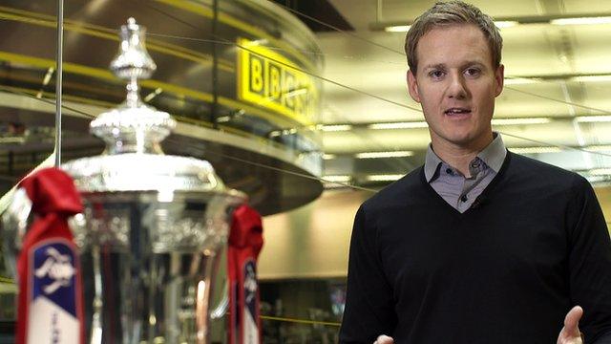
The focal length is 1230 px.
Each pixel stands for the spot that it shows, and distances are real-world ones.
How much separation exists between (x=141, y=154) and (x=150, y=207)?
0.27ft

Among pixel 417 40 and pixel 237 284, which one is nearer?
pixel 237 284

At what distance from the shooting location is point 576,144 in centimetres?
438

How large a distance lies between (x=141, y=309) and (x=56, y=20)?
290 centimetres

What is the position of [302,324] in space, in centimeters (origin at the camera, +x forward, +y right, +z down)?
(400, -1, 50)

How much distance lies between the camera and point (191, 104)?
3930 mm

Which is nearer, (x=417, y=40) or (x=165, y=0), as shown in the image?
(x=417, y=40)

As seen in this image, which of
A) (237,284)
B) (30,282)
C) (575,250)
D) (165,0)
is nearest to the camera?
(30,282)

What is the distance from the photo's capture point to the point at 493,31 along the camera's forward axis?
1.54 meters

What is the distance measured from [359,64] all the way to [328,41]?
5.4 inches

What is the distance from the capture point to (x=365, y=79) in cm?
433

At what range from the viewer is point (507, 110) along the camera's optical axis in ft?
14.4

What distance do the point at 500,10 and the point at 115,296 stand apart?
11.4 ft

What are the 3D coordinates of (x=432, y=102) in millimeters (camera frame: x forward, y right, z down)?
(1509, 157, -85)

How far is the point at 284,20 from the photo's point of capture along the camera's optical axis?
418cm

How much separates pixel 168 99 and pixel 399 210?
7.80ft

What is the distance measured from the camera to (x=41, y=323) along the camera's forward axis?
0.95 m

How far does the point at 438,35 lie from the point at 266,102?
8.14 feet

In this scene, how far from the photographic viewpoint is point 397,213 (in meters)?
1.60

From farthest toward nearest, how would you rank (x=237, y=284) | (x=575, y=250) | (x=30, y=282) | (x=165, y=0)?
1. (x=165, y=0)
2. (x=575, y=250)
3. (x=237, y=284)
4. (x=30, y=282)

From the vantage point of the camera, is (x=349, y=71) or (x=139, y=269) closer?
(x=139, y=269)

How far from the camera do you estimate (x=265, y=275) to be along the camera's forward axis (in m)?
3.99

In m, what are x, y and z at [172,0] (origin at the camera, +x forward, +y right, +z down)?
(3.94, -0.43, -0.55)
